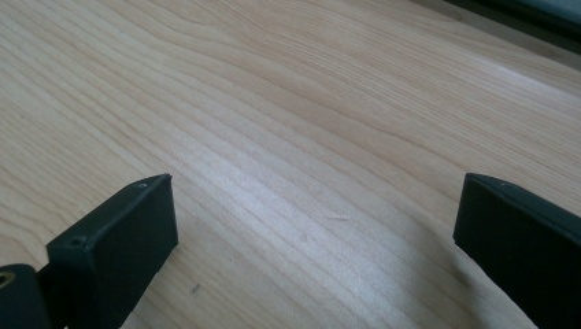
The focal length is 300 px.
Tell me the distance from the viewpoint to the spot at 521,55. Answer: Seen from the camera, the spot at 521,55 lies at a depth of 15.2 centimeters.
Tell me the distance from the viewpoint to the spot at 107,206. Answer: Seen from the camera, the spot at 107,206 lies at a depth of 6.5 centimeters.
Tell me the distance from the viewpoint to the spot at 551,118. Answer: Seen from the camera, the spot at 551,118 lies at a depth of 13.1 centimeters.
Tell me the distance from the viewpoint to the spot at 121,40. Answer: Seen from the camera, the spot at 121,40 lies at a depth of 14.7 centimeters.
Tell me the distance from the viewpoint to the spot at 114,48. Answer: Seen from the camera, the spot at 114,48 lies at a depth of 14.4 centimeters.
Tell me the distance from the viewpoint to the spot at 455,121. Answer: Seen from the camera, the spot at 455,121 lies at a depth of 12.9 centimeters.
